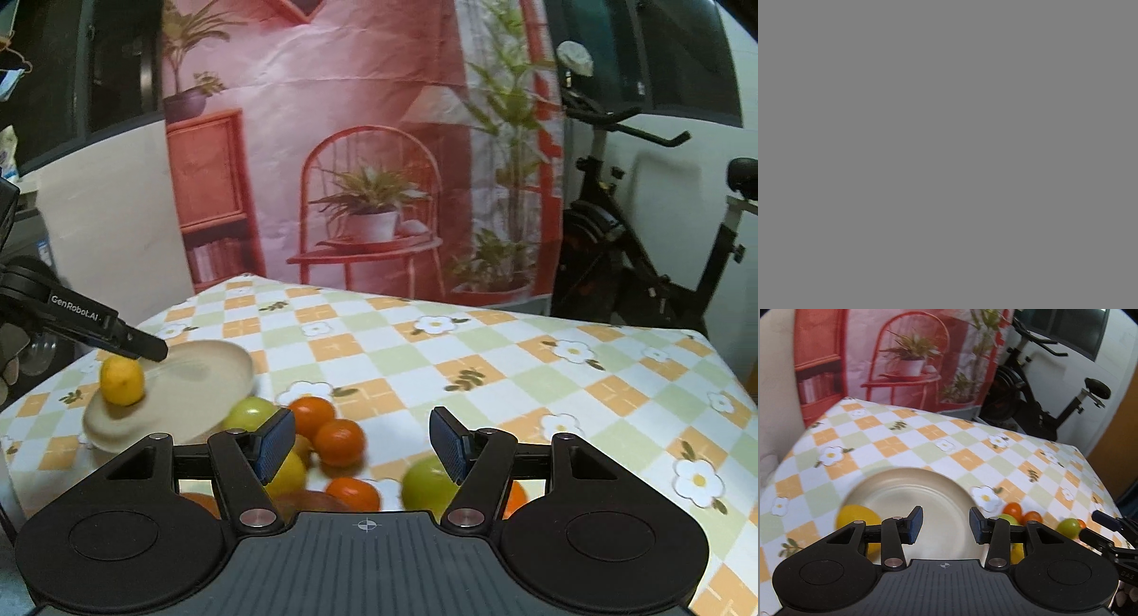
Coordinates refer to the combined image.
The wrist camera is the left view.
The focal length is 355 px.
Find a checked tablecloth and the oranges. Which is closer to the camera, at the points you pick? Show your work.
Checked tablecloth: pixel (498, 360), depth ≈ 36.5 cm
Oranges: pixel (339, 441), depth ≈ 24.0 cm
Compare the depths: 24.0 < 36.5
Closer to the camera: oranges
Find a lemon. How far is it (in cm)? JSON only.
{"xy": [122, 380], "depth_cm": 29.6}
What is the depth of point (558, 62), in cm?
113.3
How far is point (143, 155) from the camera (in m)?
0.944
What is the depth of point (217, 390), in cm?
34.0
